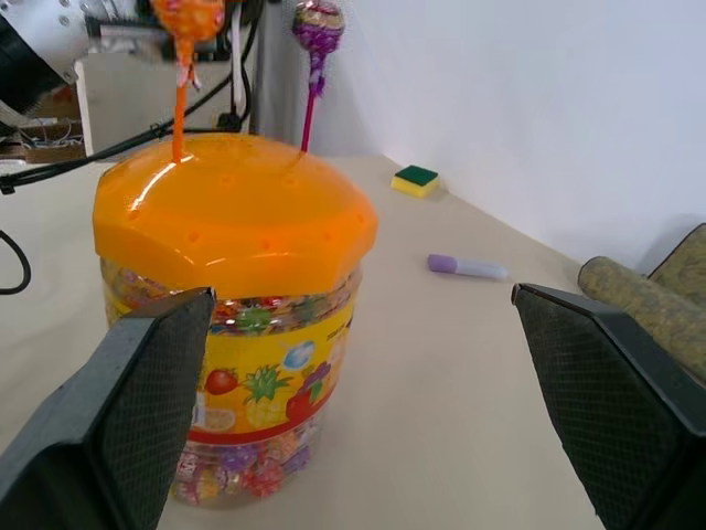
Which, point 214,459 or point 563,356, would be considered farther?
point 214,459

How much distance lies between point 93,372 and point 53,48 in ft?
0.95

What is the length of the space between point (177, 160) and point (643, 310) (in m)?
0.52

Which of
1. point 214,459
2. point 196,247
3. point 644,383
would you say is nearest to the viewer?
point 644,383

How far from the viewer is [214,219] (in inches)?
6.56

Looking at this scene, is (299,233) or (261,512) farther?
(261,512)

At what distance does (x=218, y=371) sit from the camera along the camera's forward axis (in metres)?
0.19

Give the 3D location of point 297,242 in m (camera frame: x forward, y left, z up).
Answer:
(0.172, 0.020, 0.009)

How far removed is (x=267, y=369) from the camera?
197 millimetres

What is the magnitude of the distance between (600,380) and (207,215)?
14.1cm

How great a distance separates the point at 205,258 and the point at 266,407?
0.09 m

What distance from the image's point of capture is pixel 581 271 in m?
0.57

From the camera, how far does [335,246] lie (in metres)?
0.18

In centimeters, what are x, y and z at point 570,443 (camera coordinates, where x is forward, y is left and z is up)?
(7.8, -4.1, -3.2)

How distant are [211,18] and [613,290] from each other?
53.5 cm

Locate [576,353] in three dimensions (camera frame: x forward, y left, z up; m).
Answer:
(0.077, -0.041, -0.016)

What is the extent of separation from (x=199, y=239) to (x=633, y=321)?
0.445 feet

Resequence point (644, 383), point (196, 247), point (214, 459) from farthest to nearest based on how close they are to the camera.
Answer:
point (214, 459), point (196, 247), point (644, 383)

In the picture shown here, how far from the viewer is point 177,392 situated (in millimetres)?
79

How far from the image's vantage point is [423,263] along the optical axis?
1.813 feet

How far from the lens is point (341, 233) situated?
0.18m

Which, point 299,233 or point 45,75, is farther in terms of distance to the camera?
point 45,75

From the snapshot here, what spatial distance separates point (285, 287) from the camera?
0.575ft
